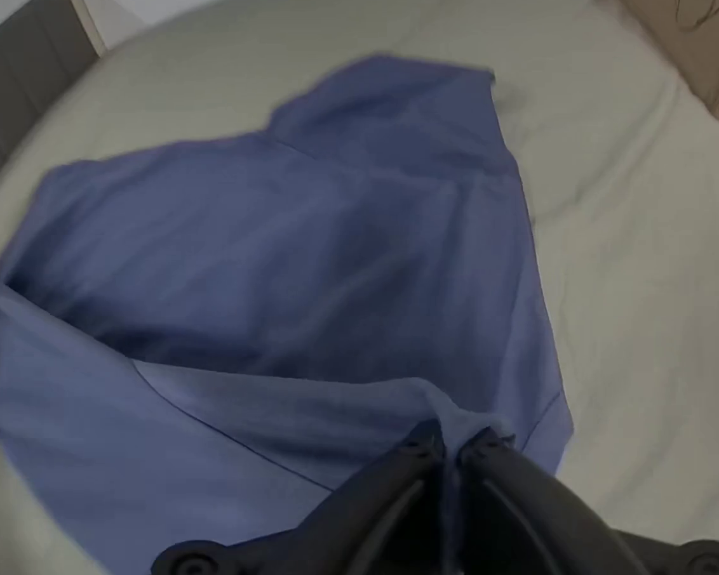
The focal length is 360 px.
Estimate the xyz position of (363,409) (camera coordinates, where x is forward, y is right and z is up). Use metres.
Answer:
(0.163, 0.000, -0.056)

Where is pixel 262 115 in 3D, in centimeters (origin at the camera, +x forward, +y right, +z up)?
(33.0, -10.4, 16.7)

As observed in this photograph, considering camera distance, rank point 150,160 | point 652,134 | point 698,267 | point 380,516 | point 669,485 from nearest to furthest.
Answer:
point 380,516 → point 669,485 → point 698,267 → point 652,134 → point 150,160

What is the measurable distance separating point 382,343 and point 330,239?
0.077 metres

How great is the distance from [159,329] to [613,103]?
1.392 ft

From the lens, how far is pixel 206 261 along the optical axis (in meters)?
0.243

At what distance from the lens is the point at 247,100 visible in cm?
35.4

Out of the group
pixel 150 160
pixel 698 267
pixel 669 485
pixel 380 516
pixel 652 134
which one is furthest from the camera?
pixel 150 160

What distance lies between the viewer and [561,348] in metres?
0.166

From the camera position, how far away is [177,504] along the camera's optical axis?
0.173 meters

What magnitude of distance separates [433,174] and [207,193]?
7.18 inches

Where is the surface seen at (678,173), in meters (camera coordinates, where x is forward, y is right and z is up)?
(0.201, 0.252, 0.094)

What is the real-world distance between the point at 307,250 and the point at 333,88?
17.7cm

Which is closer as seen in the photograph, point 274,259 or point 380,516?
point 380,516

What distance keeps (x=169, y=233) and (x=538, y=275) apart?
0.892 ft

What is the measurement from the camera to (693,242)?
0.172 m

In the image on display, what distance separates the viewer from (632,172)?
0.210 meters

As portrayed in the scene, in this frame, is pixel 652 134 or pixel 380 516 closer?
pixel 380 516

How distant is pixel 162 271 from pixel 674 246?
0.364 meters

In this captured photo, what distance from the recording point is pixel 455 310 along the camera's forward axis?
0.601ft

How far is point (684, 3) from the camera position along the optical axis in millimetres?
232

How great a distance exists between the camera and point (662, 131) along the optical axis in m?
0.225
